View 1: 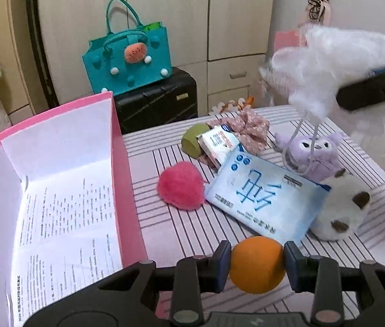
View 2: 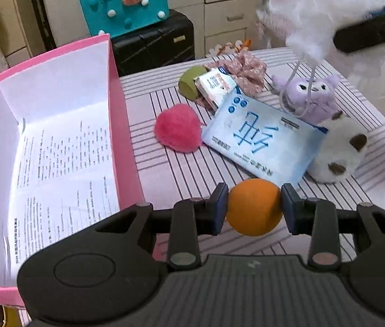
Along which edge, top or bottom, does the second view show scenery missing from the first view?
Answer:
bottom
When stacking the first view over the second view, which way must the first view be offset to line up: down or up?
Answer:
up
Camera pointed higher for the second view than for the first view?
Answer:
no
